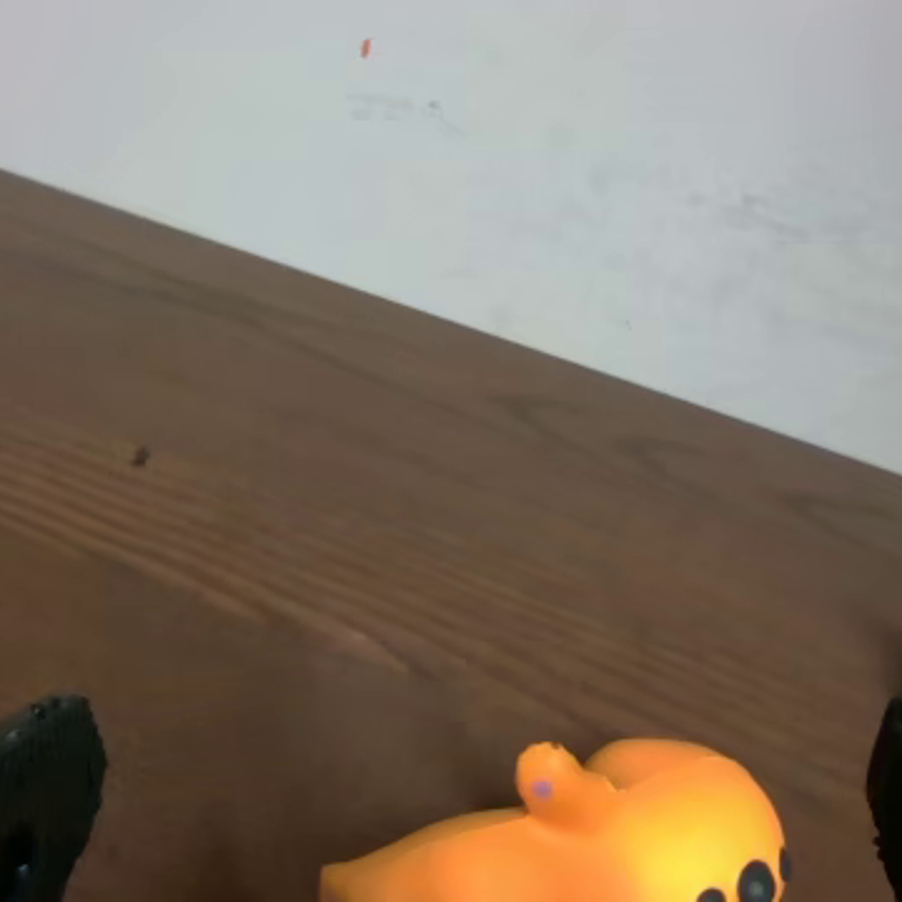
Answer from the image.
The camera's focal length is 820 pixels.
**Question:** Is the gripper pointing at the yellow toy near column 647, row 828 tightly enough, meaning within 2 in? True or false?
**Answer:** false

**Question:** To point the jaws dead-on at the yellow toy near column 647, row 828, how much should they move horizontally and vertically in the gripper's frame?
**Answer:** right by 1.8 in / down by 4.2 in

